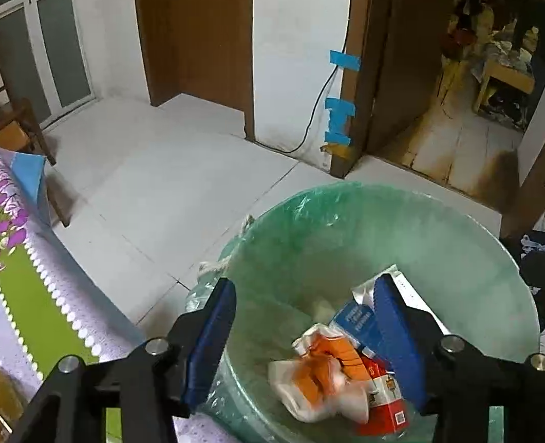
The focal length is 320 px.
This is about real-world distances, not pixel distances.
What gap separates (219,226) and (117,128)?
1130 millimetres

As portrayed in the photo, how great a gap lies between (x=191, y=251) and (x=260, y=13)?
3.191 ft

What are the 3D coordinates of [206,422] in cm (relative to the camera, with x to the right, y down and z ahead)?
(-3.7, 10.6, 14.0)

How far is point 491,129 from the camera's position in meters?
1.756

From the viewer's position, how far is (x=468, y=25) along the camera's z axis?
8.668ft

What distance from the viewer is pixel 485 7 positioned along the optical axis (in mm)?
2512

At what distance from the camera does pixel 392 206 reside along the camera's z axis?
0.278 meters

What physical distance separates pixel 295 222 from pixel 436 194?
1.266m

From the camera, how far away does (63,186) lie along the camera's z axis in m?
1.399

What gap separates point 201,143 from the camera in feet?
5.240

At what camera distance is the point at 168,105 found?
6.315 ft

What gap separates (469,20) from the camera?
2.612 m

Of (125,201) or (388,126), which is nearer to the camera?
(125,201)

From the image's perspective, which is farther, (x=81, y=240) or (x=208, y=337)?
(x=81, y=240)

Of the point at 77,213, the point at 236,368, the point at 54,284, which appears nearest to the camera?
the point at 236,368

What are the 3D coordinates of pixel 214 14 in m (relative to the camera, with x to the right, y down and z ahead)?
(-0.347, -1.124, 1.438)

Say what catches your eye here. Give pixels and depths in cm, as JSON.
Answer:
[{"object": "red box", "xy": [380, 404], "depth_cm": 25.2}, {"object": "crumpled orange-and-white wrapper", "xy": [319, 375], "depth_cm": 24.6}]

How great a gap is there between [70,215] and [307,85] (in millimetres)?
1215
